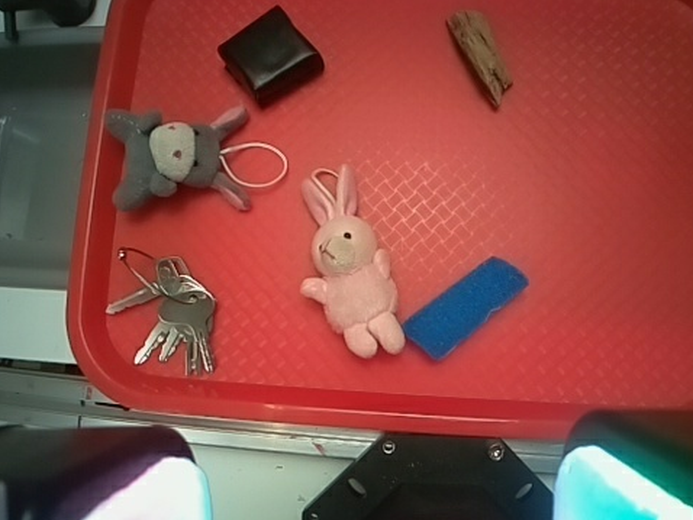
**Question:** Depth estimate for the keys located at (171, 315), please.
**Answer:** 11.0 inches

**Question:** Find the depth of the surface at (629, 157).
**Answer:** 11.0 inches

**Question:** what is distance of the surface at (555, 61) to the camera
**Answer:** 11.4 inches

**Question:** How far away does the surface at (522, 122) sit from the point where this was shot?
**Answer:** 11.2 inches

